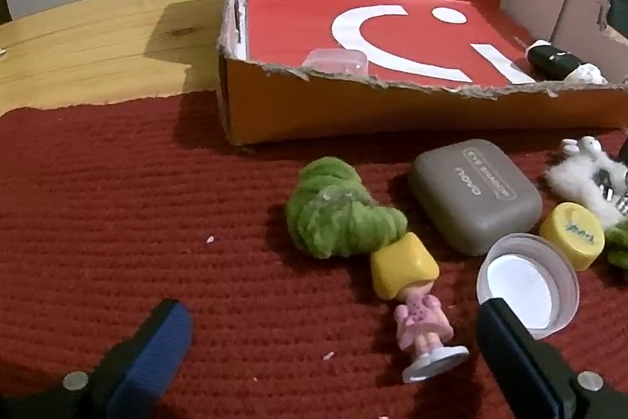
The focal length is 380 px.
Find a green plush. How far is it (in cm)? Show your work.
Location: (338, 211)
Edges: (297, 181), (374, 252)
Apparent span = √((374 − 297)² + (252 − 181)²) = 105 px
Physical span ≈ 3.6 cm
Distance = focal length × physical span / apparent span = 380 × 3.6 / 105 = 13.0 cm
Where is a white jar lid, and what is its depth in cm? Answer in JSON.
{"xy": [527, 284], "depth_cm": 13.2}
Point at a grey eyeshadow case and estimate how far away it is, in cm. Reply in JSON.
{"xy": [474, 195], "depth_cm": 13.9}
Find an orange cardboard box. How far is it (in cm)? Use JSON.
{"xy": [430, 114], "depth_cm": 16.2}
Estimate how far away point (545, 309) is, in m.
0.126
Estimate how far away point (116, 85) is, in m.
0.212
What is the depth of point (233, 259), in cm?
13.4
